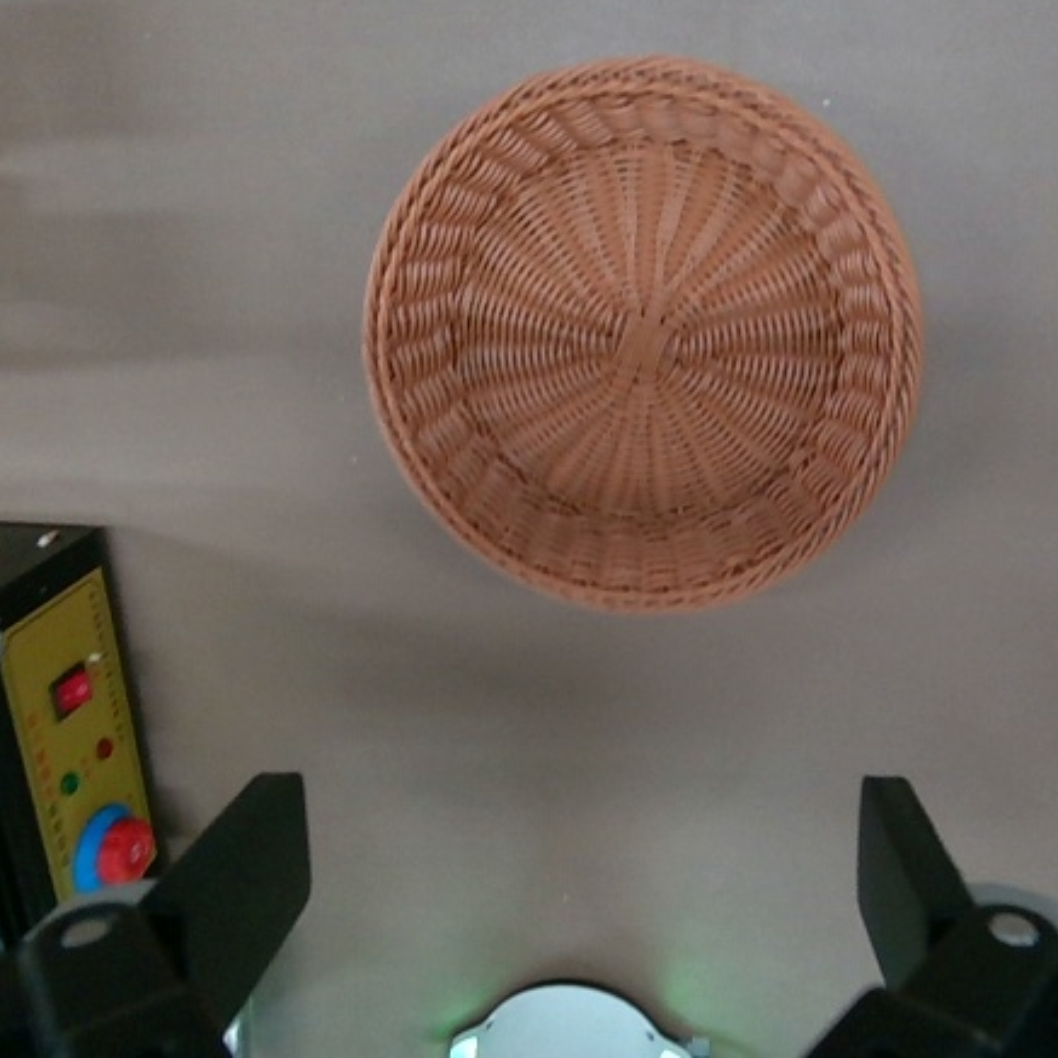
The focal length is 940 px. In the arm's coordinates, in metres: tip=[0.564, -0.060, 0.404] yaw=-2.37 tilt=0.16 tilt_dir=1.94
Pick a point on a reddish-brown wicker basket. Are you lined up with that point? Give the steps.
Reddish-brown wicker basket: pixel (647, 330)
Where the gripper would land: (678, 368)
Error right in the image ≈ -0.018 m
Error up in the image ≈ 0.022 m
Image right, in the arm's axes = (cos(yaw), sin(yaw)) = (cos(-2.37), sin(-2.37)) = (-0.717, -0.697)
Image up, in the arm's axes = (-sin(yaw), cos(yaw)) = (0.697, -0.717)
Move = error right × image right + error up × image up = -0.018 × (-0.717, -0.697) + 0.022 × (0.697, -0.717) = (0.028, -0.003) m
New position = tip + move = (0.564, -0.060) + (0.028, -0.003) = (0.592, -0.063) m
Distance to move = √(0.028² + (-0.003)²) = 0.028 m
Lined up (within 0.02 m)? 0.028 ≥ 0.02, so no
